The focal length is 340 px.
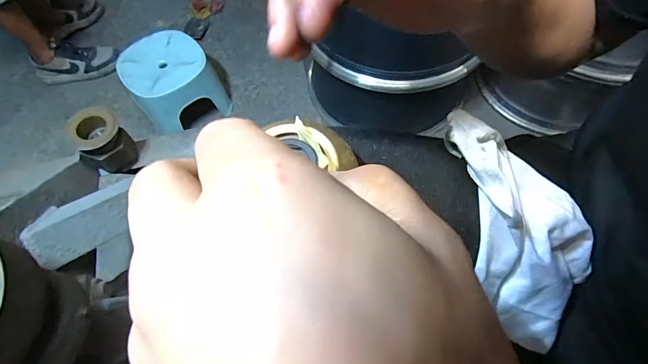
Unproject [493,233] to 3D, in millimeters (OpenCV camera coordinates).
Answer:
(113, 34, 229)

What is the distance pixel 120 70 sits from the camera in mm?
877

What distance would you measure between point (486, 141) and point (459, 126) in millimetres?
20

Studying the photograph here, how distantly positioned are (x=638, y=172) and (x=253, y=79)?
1035 millimetres

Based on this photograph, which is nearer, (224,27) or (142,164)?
(142,164)

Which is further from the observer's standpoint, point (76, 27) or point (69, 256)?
point (76, 27)

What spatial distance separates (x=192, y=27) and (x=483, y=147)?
1.192 m

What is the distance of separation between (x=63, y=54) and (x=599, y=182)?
1.291 metres

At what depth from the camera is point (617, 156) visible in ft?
0.881

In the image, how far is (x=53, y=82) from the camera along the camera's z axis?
1084 millimetres

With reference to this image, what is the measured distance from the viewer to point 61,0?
43.19 inches

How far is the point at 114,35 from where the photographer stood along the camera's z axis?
119.8 cm

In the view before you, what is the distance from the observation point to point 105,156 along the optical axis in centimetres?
61.0

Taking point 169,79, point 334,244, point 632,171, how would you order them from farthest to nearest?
point 169,79 → point 632,171 → point 334,244

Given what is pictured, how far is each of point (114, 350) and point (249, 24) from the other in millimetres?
1052

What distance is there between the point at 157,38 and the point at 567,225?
3.275 feet

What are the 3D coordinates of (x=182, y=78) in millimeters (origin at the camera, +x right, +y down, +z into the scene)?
(-361, -264, 876)

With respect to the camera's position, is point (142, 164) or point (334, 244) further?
point (142, 164)

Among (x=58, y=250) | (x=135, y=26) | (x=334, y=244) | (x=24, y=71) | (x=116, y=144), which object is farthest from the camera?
(x=135, y=26)

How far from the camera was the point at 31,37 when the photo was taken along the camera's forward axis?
93.3 centimetres

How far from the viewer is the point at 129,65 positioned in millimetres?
891

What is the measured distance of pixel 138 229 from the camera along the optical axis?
0.290 feet

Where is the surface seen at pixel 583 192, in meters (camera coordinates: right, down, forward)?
(0.235, 0.009, 0.312)
